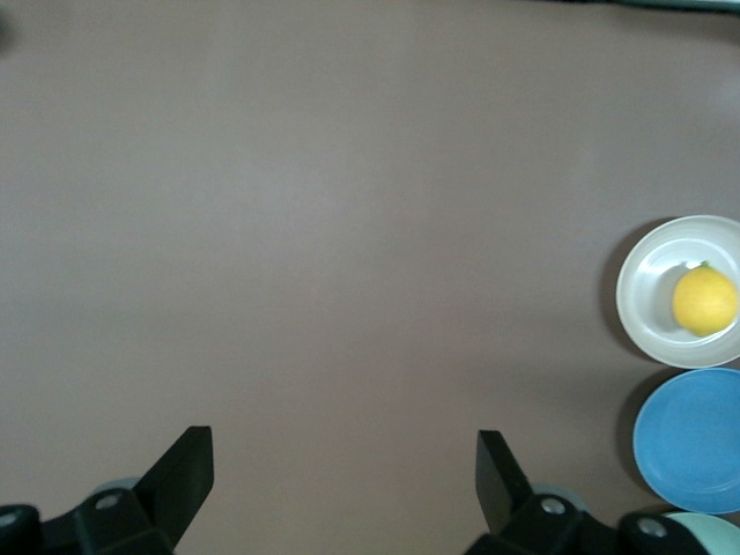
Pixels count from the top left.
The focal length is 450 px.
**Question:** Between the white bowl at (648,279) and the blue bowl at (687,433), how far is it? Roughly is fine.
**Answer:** 218 mm

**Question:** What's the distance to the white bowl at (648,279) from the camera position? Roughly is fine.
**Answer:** 593 mm

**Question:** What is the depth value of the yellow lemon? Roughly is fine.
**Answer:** 539 mm

